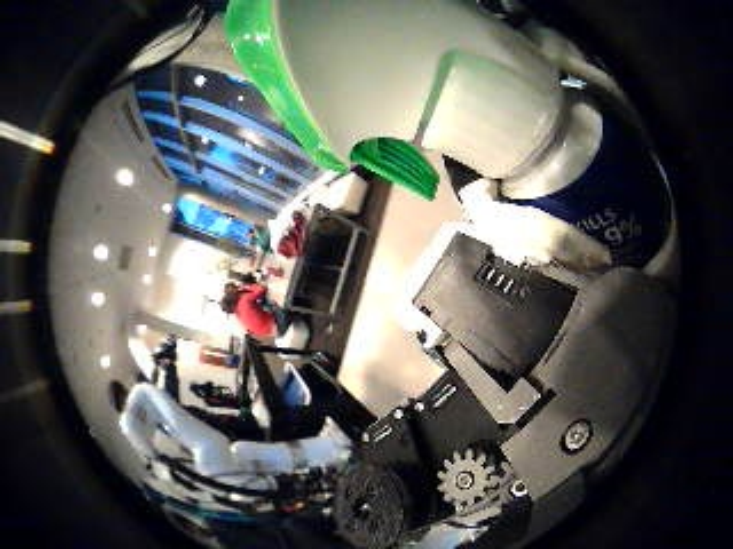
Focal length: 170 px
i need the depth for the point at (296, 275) 1.31 metres
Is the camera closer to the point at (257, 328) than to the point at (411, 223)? no
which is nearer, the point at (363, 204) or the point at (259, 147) the point at (363, 204)
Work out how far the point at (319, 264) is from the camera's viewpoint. 2.30 metres
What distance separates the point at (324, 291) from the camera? 2.04 metres
